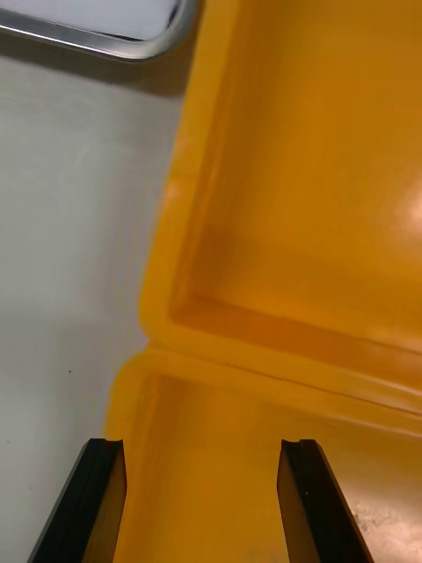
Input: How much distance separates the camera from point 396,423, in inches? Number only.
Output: 7.5
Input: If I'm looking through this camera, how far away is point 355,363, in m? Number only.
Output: 0.202
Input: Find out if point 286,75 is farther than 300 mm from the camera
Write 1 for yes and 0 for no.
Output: 0
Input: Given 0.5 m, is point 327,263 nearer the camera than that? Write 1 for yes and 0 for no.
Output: 1
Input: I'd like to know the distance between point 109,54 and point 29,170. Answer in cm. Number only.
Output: 9.6
